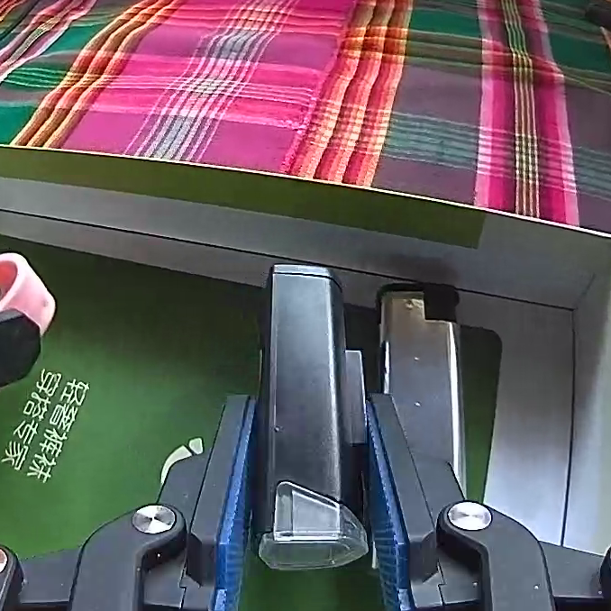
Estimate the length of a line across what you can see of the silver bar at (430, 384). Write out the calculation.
Actual size: about 2.0 cm
Opposite edges: (382, 386), (459, 383)
Size in the image = sqrt((459 - 382)^2 + (386 - 383)^2) = 77 px
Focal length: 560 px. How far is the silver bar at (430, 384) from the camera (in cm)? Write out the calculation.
Depth = focal length * actual size / size in the image = 560 * 2.0 / 77 = 14.5 cm
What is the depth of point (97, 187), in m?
0.17
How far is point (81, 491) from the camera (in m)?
0.13
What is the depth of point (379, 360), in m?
0.14
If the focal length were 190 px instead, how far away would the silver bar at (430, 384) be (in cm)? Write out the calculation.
Depth = focal length * actual size / size in the image = 190 * 2.0 / 77 = 4.9 cm
